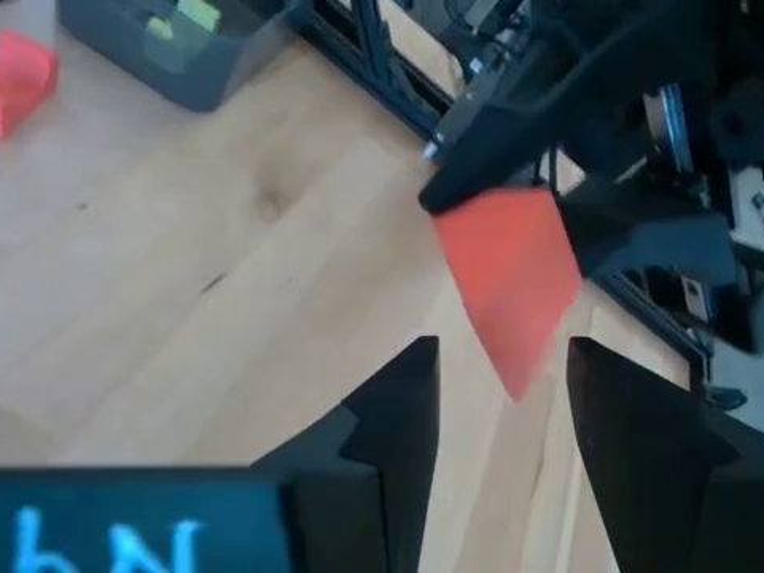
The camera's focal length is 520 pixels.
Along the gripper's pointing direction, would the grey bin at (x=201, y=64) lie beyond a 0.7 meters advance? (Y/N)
N

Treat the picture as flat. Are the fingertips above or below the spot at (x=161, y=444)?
above

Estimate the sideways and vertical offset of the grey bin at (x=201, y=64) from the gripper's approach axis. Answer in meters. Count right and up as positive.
-0.186, 0.075

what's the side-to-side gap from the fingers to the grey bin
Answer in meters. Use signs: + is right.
-0.186

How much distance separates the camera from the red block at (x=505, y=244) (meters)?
0.126

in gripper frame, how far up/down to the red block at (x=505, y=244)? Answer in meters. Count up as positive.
0.021

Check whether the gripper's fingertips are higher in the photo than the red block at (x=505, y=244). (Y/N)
N

